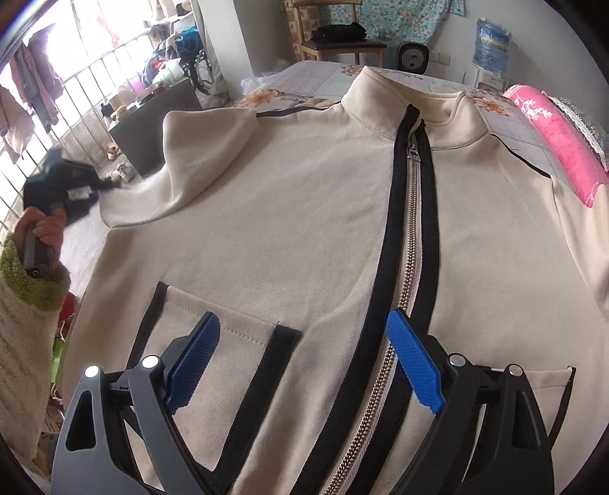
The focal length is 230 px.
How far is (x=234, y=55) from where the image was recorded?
113.4 cm

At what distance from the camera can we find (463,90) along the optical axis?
1.053 feet

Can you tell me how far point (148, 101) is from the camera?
2.907 feet

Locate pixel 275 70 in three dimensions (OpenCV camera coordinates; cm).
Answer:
(-19.3, -133.1, 133.0)

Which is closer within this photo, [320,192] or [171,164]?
[320,192]

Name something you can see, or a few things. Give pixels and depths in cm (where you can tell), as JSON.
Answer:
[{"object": "cream zip-up jacket", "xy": [304, 228], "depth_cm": 16.9}, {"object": "water bottle", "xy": [491, 41]}, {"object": "wooden chair", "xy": [342, 41]}, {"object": "pink rolled towel", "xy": [560, 140]}, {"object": "floral bed sheet", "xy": [297, 88], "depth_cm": 34.6}, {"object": "metal railing", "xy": [76, 95]}]

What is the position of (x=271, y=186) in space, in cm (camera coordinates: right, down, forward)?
(-2.6, -5.8, 19.9)

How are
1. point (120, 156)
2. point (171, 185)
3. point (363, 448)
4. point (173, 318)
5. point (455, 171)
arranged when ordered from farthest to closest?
point (120, 156), point (171, 185), point (455, 171), point (173, 318), point (363, 448)

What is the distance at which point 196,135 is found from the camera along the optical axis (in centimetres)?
22.4

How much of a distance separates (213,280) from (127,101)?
5.454 feet

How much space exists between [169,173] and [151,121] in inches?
48.43

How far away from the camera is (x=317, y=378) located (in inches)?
4.73

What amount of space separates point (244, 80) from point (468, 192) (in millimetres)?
1515

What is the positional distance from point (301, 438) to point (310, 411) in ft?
0.060

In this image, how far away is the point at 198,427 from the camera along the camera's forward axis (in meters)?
0.107

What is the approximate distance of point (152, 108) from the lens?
92.7cm

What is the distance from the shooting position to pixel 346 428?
3.90 inches

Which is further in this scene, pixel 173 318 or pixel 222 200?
pixel 222 200
